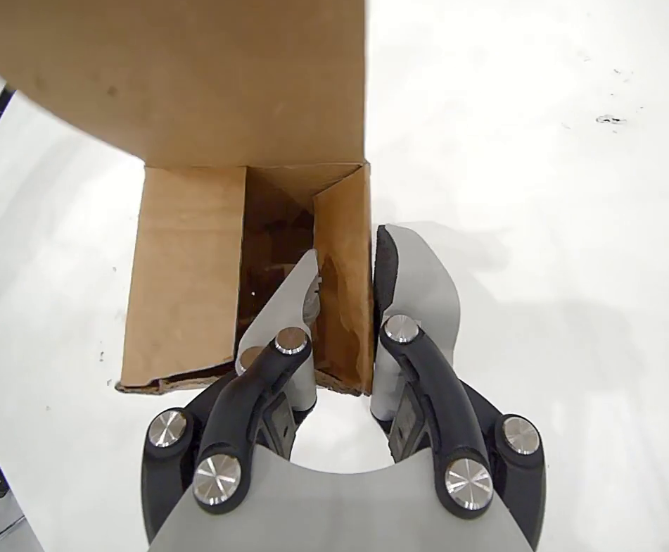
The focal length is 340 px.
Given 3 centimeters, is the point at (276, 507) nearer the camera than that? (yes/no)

no

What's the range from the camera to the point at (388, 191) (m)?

approximately 0.19 meters

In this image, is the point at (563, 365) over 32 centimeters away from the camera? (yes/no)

no

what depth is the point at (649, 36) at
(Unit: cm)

approximately 14 centimeters

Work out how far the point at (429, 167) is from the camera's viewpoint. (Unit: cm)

approximately 19 centimeters

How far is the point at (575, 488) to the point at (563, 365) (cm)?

approximately 5 centimeters

